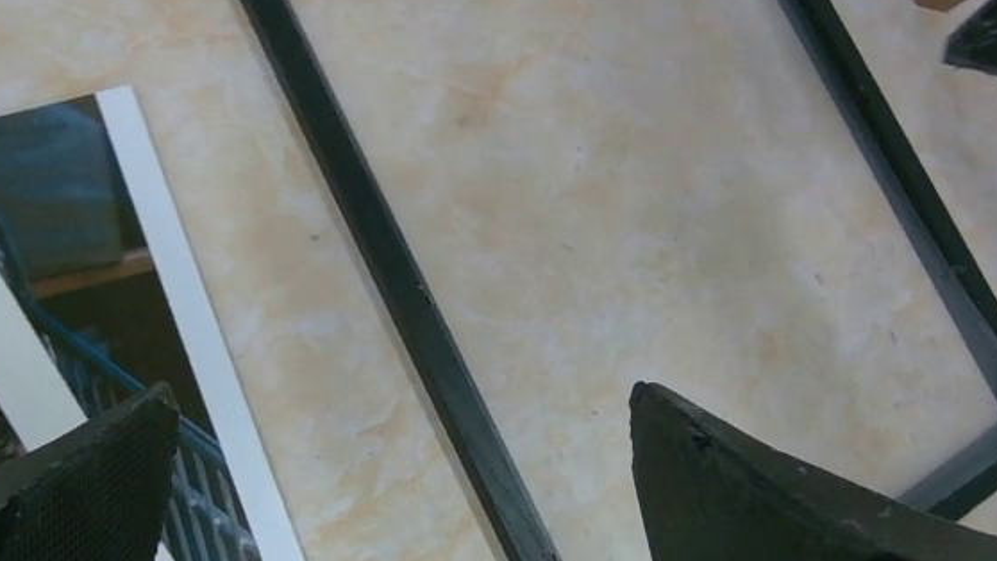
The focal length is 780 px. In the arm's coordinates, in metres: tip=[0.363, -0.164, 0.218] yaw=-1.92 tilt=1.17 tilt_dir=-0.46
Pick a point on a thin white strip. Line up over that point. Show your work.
Thin white strip: at (188, 299)
Spot straight below the gripper: (286, 473)
Gap right in the picture ≈ -0.047 m
Gap up in the picture ≈ 0.072 m
Picture right, in the arm's axes = (cos(yaw), sin(yaw)) = (cos(-1.92), sin(-1.92)) = (-0.342, -0.940)
Picture up, in the arm's axes = (-sin(yaw), cos(yaw)) = (0.940, -0.342)
Move = gap right × picture right + gap up × picture up = -0.047 × (-0.342, -0.940) + 0.072 × (0.940, -0.342) = (0.084, 0.020) m
New position = tip + move = (0.363, -0.164) + (0.084, 0.020) = (0.447, -0.144) m
Length of the move = √(0.084² + 0.020²) = 0.086 m
Lined up already (within 0.02 m)? 0.086 ≥ 0.02, so no
